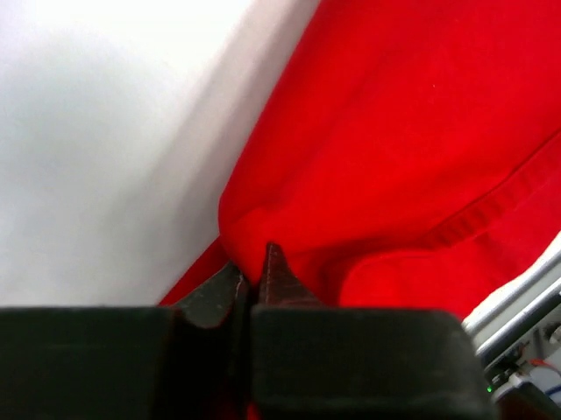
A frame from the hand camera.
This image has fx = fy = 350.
Behind the red cloth near column 394, row 131, at a greater camera distance, sits pixel column 552, row 244, by 9 centimetres.
Behind pixel column 294, row 47, at a greater camera distance, sits pixel column 130, row 302, by 2 centimetres.
Behind pixel column 336, row 229, at a greater camera distance, sits pixel column 557, row 172, by 4 centimetres.
The real-world distance between the red cloth near column 394, row 131 and pixel column 557, row 172 is approximately 12 centimetres.
